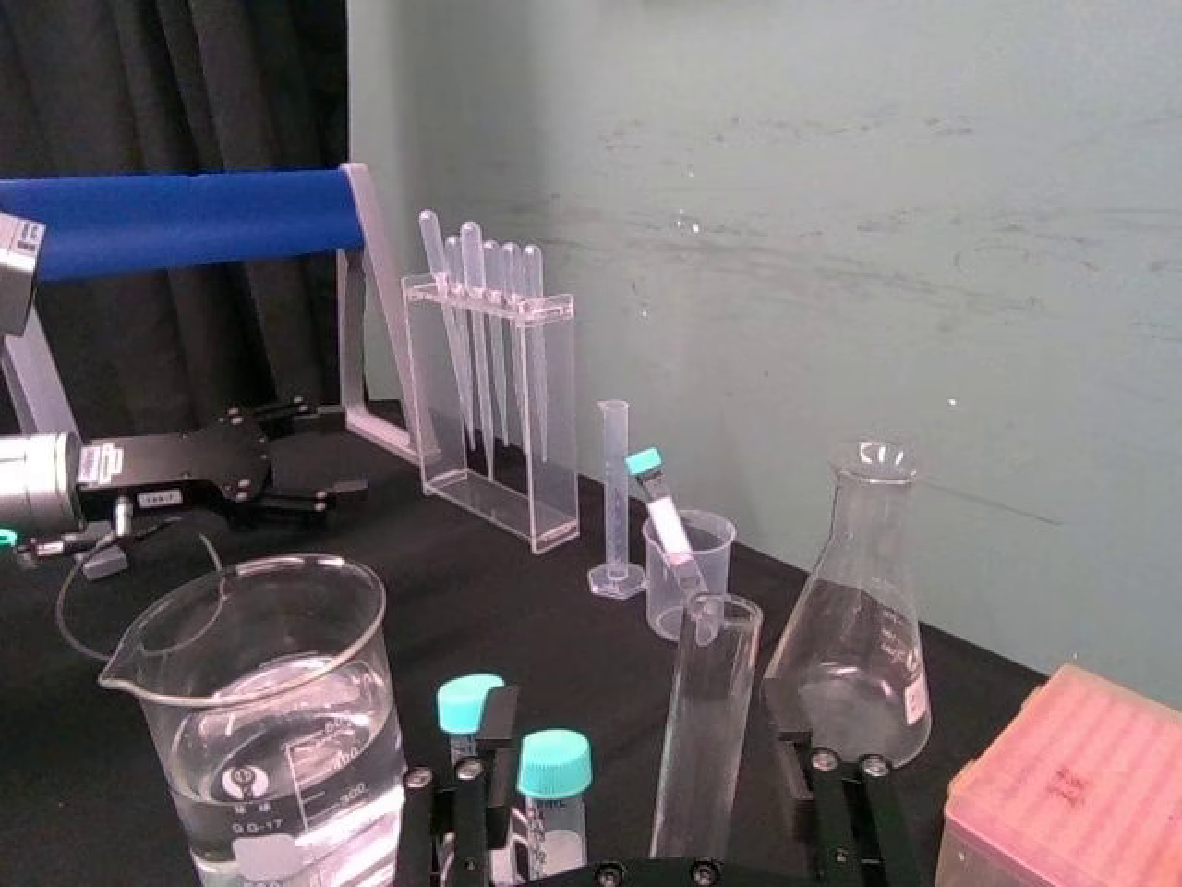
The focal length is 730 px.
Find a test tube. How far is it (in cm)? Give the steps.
Pixel: (706, 729)
Opposite edges: (667, 722), (745, 734)
Span in pixels = √((745 - 667)² + (734 - 722)²) = 79 px
Actual span ≈ 1.8 cm
Distance from the camera = focal length · actual span / span in pixels = 730 · 1.8 / 79 = 16.6 cm
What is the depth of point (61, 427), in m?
0.503
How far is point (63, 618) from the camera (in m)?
0.488
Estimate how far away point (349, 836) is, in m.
0.274
